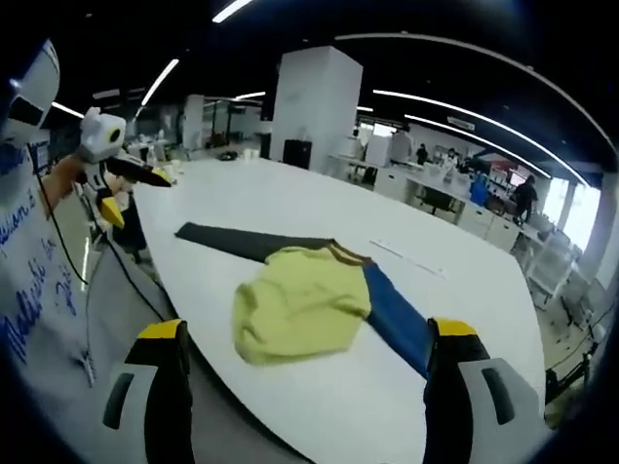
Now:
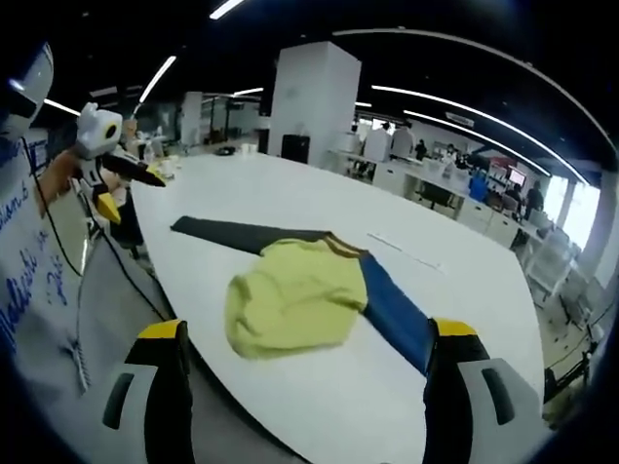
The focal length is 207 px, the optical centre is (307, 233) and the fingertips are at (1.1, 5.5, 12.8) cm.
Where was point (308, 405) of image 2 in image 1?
[313, 409]
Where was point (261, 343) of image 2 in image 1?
[267, 350]
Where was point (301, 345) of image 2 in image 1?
[306, 352]
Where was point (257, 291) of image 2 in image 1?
[263, 300]
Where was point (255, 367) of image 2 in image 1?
[262, 373]
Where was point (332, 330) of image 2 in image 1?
[337, 337]
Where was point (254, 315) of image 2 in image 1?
[261, 323]
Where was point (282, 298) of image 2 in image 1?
[287, 306]
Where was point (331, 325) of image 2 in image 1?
[336, 331]
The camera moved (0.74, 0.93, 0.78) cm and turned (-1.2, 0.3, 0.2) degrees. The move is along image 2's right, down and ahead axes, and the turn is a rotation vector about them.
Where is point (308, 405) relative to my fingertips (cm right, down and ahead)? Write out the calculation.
Match in image 1: (313, 409)
Lens distortion: too large to triangulate
Depth by eye ≈ 20.7 cm
Right of the camera ≈ 0.2 cm
Down from the camera ≈ 23.2 cm
Offset = (right, down, depth) − fingertips = (0.2, 23.2, 20.7) − (1.1, 5.5, 12.8) = (-0.9, 17.7, 7.9) cm
Between the fingers? no
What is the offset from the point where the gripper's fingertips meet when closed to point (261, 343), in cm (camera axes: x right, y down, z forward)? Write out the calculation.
Match in image 1: (267, 350)
Lens distortion: too large to triangulate
Depth by eye ≈ 26.6 cm
Right of the camera ≈ -6.6 cm
Down from the camera ≈ 16.1 cm
Offset = (right, down, depth) − fingertips = (-6.6, 16.1, 26.6) − (1.1, 5.5, 12.8) = (-7.7, 10.6, 13.8) cm
Between the fingers? no
